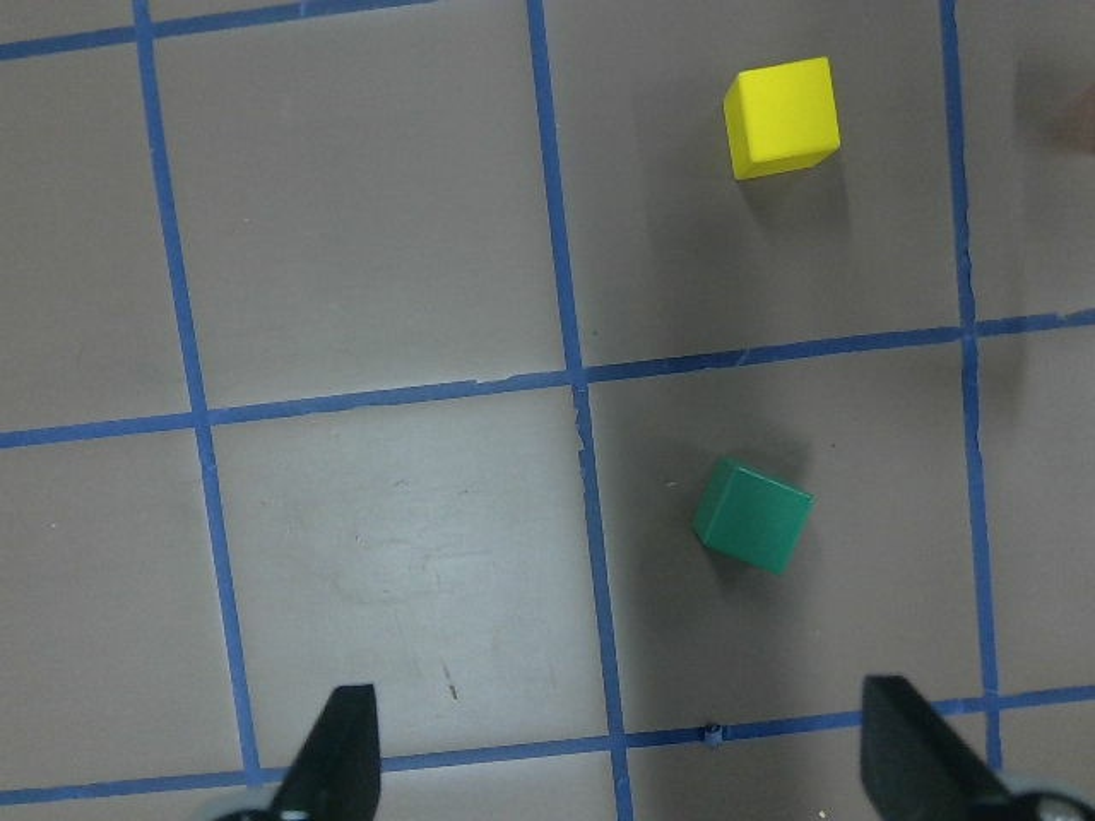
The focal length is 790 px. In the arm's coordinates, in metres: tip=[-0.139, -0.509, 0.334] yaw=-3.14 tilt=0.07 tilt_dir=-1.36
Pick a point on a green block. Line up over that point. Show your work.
Green block: at (750, 517)
Where the gripper would land: (585, 481)
Offset right in the picture ≈ 0.094 m
Offset up in the picture ≈ -0.016 m
Picture right, in the arm's axes = (cos(yaw), sin(yaw)) = (cos(-3.14), sin(-3.14)) = (-1.000, -0.002)
Picture up, in the arm's axes = (-sin(yaw), cos(yaw)) = (0.002, -1.000)
Move = offset right * picture right + offset up * picture up = 0.094 * (-1.000, -0.002) + (-0.016) * (0.002, -1.000) = (-0.094, 0.016) m
Goal = tip + move = (-0.139, -0.509) + (-0.094, 0.016) = (-0.233, -0.493) m
Distance to move = sqrt((-0.094)^2 + 0.016^2) = 0.095 m
Lined up before the move (within 0.02 m)? 0.095 >= 0.02, so no
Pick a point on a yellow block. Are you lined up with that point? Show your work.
Yellow block: at (781, 106)
Where the gripper would land: (585, 481)
Offset right in the picture ≈ 0.110 m
Offset up in the picture ≈ 0.213 m
Picture right, in the arm's axes = (cos(yaw), sin(yaw)) = (cos(-3.14), sin(-3.14)) = (-1.000, -0.002)
Picture up, in the arm's axes = (-sin(yaw), cos(yaw)) = (0.002, -1.000)
Move = offset right * picture right + offset up * picture up = 0.110 * (-1.000, -0.002) + 0.213 * (0.002, -1.000) = (-0.110, -0.213) m
Goal = tip + move = (-0.139, -0.509) + (-0.110, -0.213) = (-0.249, -0.722) m
Distance to move = sqrt((-0.110)^2 + (-0.213)^2) = 0.240 m
Lined up (within 0.02 m)? 0.240 >= 0.02, so no
